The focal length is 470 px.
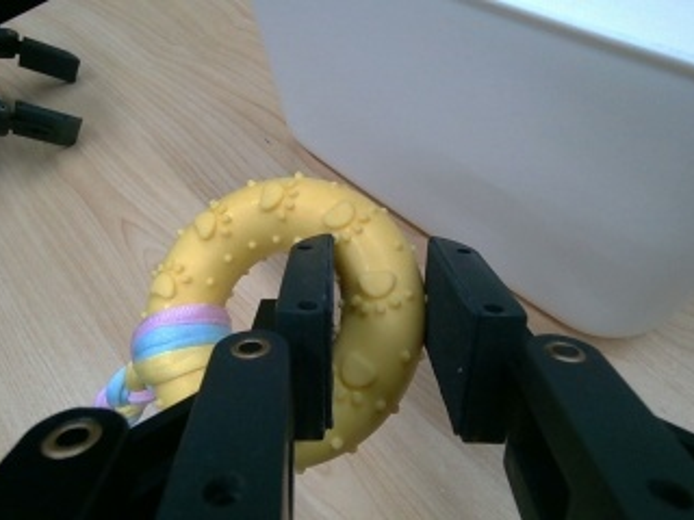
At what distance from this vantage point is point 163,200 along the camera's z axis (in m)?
0.30

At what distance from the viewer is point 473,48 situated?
0.493 feet

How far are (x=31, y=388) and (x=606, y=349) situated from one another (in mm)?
288

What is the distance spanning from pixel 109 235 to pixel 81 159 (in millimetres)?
82

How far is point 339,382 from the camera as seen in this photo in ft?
0.32

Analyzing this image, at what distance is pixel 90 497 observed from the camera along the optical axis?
49 millimetres

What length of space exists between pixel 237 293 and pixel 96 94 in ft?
0.78

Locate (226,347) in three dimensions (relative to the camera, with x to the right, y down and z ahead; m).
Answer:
(-0.018, 0.013, 0.071)

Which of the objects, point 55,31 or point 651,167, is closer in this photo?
point 651,167

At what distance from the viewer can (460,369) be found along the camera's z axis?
0.264 ft

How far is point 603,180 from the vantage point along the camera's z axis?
5.90 inches

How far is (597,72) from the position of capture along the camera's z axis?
0.12m

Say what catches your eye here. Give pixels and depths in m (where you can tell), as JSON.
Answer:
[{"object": "white rectangular bin", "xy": [554, 131], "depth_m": 0.150}, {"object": "yellow rubber ring toy", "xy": [378, 319]}]

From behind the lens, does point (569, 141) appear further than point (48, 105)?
No

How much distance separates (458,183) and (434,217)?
3.5 centimetres

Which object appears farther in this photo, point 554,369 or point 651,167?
point 651,167

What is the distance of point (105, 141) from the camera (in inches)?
13.47

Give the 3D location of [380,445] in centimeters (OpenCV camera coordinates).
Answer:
(1.5, 8.3, 21.0)
